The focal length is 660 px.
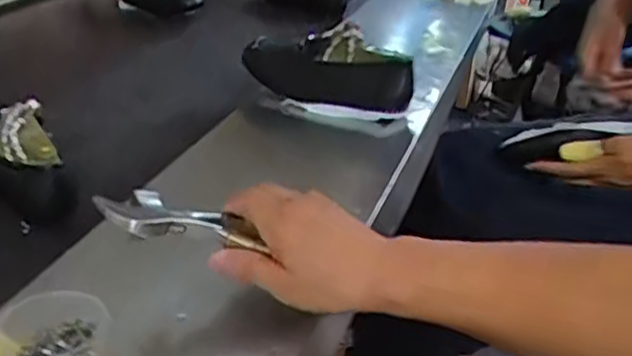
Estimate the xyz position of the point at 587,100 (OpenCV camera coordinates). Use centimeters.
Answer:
(37.9, -10.8, 92.0)

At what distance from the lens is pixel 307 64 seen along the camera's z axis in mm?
785

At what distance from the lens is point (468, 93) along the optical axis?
2.474 m

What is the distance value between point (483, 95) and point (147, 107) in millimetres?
1645

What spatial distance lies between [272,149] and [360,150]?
127mm

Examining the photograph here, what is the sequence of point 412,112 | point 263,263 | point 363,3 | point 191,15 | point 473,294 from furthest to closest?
point 363,3 → point 191,15 → point 412,112 → point 263,263 → point 473,294

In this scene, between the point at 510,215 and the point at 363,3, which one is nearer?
the point at 510,215

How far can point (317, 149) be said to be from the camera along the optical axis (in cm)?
82.0

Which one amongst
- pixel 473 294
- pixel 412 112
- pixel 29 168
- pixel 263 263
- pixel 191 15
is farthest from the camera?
pixel 191 15

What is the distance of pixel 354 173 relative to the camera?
0.806m

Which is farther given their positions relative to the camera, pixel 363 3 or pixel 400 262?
pixel 363 3

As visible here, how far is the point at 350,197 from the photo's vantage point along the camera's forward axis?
32.61 inches

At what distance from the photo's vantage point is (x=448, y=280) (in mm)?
421

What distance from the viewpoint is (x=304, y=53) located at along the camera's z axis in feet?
2.577

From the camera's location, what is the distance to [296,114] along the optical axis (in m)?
0.808

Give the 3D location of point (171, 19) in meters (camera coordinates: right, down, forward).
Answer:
(-0.283, -0.309, 1.288)

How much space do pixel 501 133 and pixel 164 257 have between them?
645 mm

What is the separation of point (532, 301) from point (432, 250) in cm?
7.3

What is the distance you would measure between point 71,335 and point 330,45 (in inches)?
19.26

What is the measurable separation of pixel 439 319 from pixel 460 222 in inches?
20.92

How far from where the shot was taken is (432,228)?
3.122 ft

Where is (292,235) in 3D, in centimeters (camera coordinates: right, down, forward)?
(-1.6, 3.9, 45.2)
